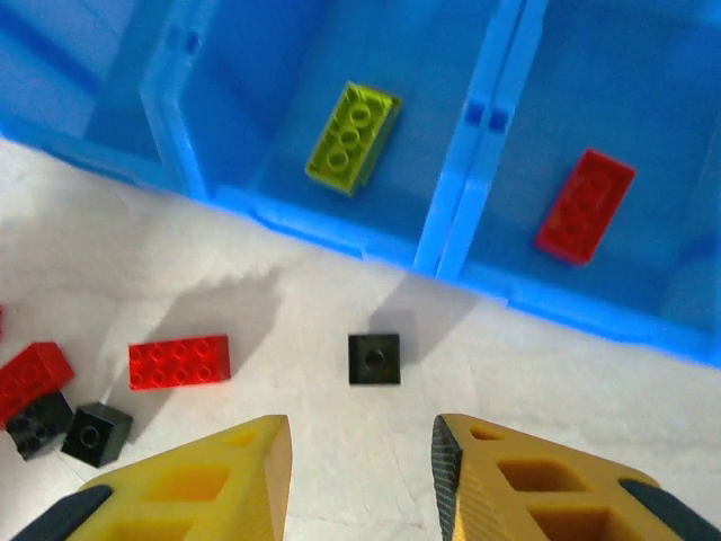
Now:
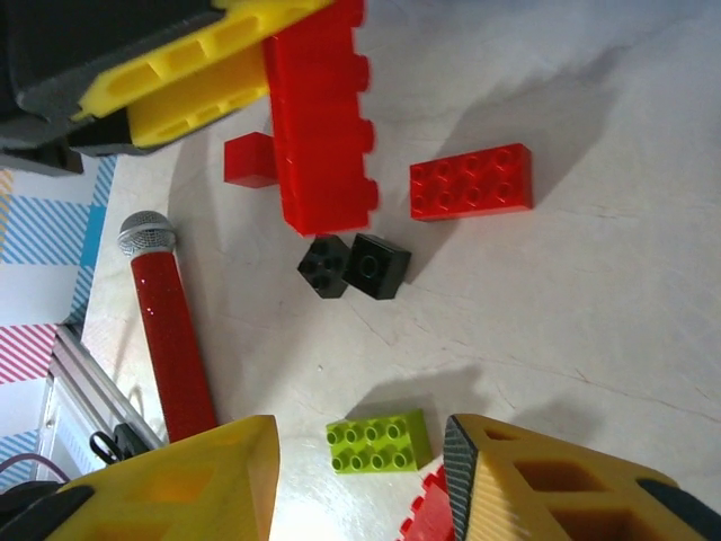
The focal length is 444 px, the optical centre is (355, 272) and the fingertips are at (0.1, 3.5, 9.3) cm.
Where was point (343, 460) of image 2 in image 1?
out of view
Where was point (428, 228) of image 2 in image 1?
[147, 394]
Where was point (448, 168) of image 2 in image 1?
[160, 351]
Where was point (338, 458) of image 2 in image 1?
out of view
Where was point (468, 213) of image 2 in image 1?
[177, 387]
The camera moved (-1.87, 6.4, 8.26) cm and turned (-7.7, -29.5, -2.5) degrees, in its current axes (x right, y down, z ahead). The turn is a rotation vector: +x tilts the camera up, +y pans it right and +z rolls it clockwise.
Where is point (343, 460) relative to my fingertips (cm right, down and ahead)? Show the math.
Same point in image 1: out of view, so can't triangulate
Depth by eye ≈ 27.7 cm
Right of the camera = (x − centre x) × depth ÷ focal length = (343 − 355) × 27.7 ÷ 444 = -0.7 cm
Down from the camera = (y − centre y) × depth ÷ focal length = (460 − 272) × 27.7 ÷ 444 = 11.7 cm
Offset = (right, down, depth) − fingertips = (-0.7, 11.7, 27.7) − (0.1, 3.5, 9.3) = (-0.8, 8.2, 18.4) cm
Between the fingers? no
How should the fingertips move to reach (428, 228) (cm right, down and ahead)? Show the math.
Same point in image 1: (147, 394)
Lens distortion: small
Corrected for the turn = (147, 394) rotated by (7.7, 29.5, 2.5) degrees = (388, 319)
Shift in y = 319 − 228 = 91 px
Pixels from centre = 319 − 272 = 47 px
Depth = (focal length × move down − pixels from centre × move ahead) ÷ shift = (444 × 6.4 − 47 × 8.26) ÷ 91 = (2841.6 − 388.22) ÷ 91 = 2453.38 ÷ 91 = 27.0 cm
Right of the camera = (x − centre x) × depth ÷ focal length = (428 − 355) × 27.0 ÷ 444 = 4.4 cm
Down from the camera = (y − centre y) × depth ÷ focal length = (228 − 272) × 27.0 ÷ 444 = -2.7 cm
Offset = (right, down, depth) − fingertips = (4.4, -2.7, 27.0) − (0.1, 3.5, 9.3) = (4.3, -6.2, 17.7) cm
Between the fingers? no
